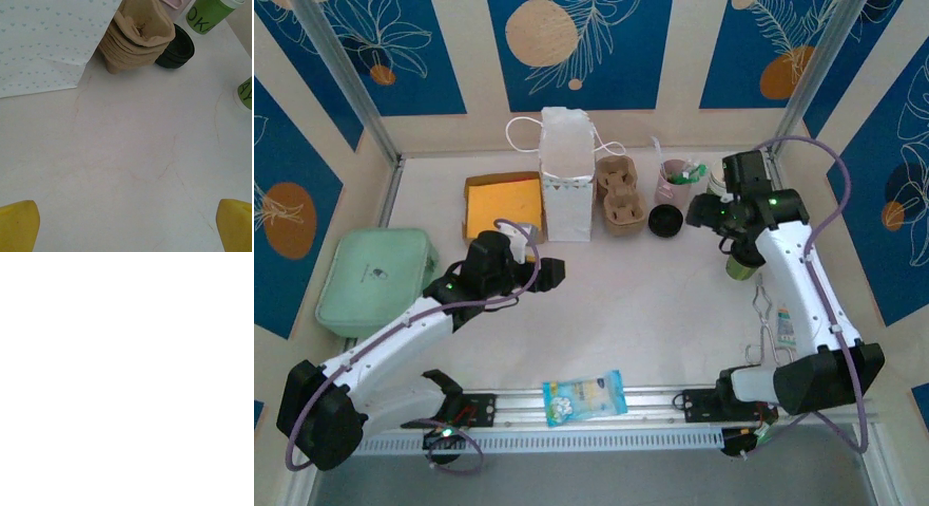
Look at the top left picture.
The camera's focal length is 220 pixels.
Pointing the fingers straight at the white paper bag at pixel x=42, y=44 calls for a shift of 8.2cm left and 5.8cm up.
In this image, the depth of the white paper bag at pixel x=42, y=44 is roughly 20.8cm.
